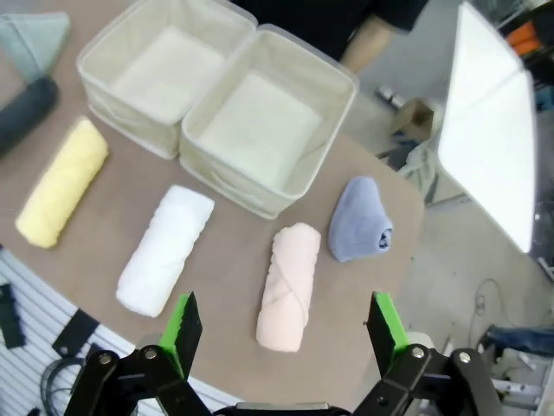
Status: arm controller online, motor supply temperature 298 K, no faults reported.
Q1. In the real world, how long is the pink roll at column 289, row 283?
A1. 0.228m.

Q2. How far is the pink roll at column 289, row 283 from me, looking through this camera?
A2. 0.526m from the camera.

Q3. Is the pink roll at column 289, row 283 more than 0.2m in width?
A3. no

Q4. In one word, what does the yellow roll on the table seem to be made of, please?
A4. Fabric

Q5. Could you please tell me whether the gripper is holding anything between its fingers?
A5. No, it isn't.

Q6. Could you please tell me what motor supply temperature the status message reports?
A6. 298 K

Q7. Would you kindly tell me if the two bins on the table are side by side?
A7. Yes, the two bins are right next to each other.

